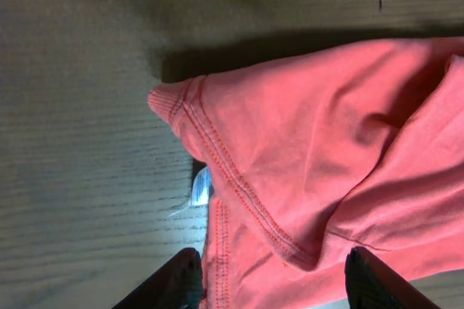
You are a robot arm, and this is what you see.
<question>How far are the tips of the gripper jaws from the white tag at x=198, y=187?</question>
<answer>4.5 inches</answer>
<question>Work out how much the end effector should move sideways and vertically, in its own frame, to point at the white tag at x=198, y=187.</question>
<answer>1.8 inches to the left, 1.5 inches down</answer>
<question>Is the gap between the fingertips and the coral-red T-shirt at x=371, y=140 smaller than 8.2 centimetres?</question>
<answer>no</answer>
